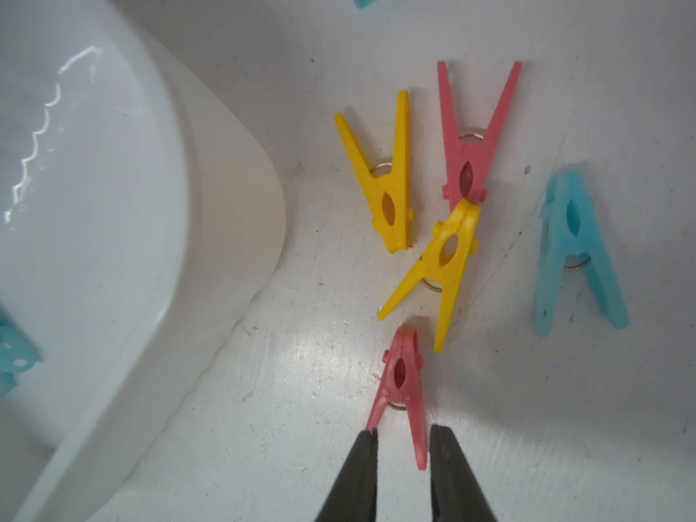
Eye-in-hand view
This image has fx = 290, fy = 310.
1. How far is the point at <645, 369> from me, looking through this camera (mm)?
Depth: 98 millimetres.
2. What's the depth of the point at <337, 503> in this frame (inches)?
Estimated at 2.4 inches.
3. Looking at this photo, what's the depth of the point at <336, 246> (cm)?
About 12.7 centimetres from the camera.
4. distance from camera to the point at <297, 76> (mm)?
About 126 millimetres.
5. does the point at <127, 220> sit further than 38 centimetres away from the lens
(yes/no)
No.
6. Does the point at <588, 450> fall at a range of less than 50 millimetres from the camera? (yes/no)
No.
